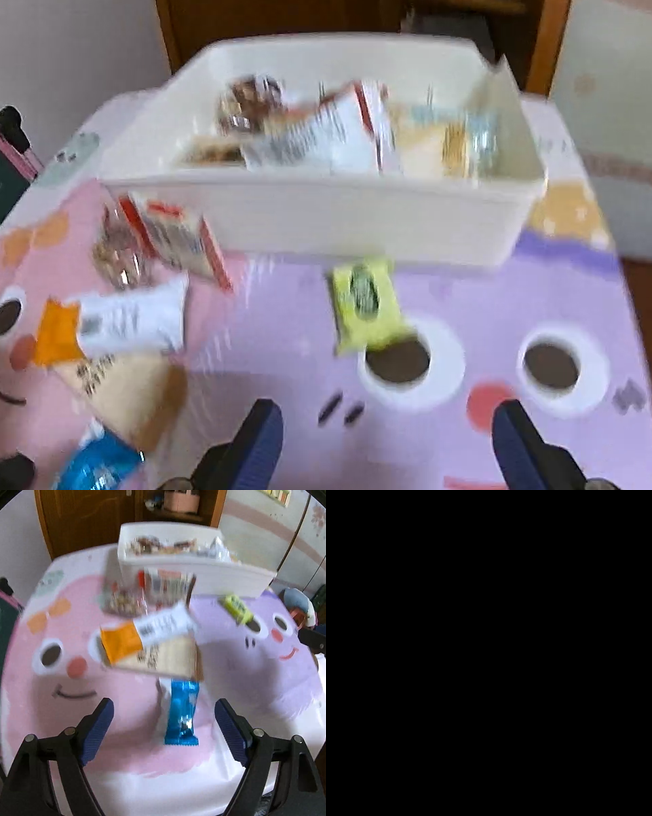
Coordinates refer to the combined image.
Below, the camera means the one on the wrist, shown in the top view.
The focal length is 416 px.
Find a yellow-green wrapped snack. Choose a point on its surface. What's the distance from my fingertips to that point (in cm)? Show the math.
Where the fingertips would meet: pixel (390, 412), depth ~ 12.9 cm
Yellow-green wrapped snack: pixel (365, 302), depth ~ 26.3 cm
Forward = object depth - fingertip depth = 26.3 - 12.9 = 13.4 cm
Right of the fingertips ~ -1.5 cm
Down from the fingertips ~ -3.4 cm
Distance = sqrt(forward**2 + right**2 + down**2) = sqrt(13.4**2 + (-1.5)**2 + (-3.4)**2) = 13.9 cm
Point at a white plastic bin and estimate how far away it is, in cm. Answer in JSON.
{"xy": [317, 220], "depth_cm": 26.2}
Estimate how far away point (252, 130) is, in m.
0.39
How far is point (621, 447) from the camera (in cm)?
22.1
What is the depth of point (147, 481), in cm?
20.2
